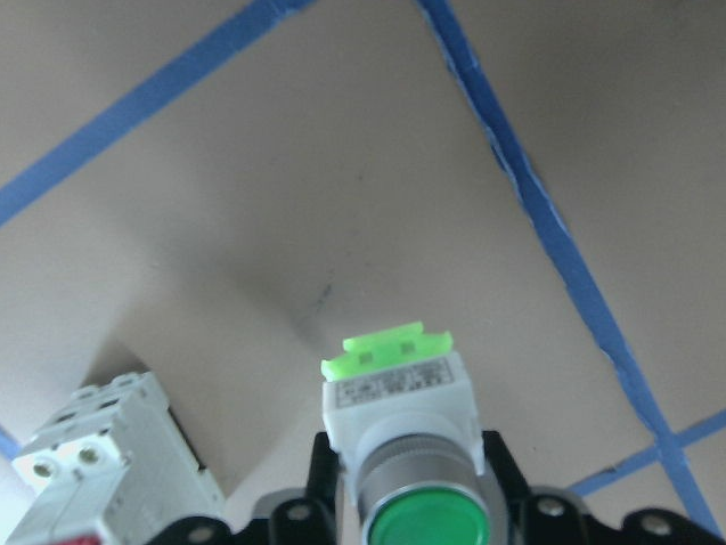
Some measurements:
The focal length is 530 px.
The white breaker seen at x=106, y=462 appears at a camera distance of 17.9 centimeters.
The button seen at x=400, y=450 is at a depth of 11.8 centimeters.
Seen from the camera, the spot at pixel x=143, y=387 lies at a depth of 20.5 centimeters.
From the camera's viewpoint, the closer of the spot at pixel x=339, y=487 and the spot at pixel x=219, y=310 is the spot at pixel x=339, y=487.
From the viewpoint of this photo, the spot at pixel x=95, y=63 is 17.1 centimeters away.
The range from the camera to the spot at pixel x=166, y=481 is 19.9 centimeters.
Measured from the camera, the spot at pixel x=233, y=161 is 18.4 centimeters away.
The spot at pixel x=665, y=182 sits 19.2 centimeters from the camera.
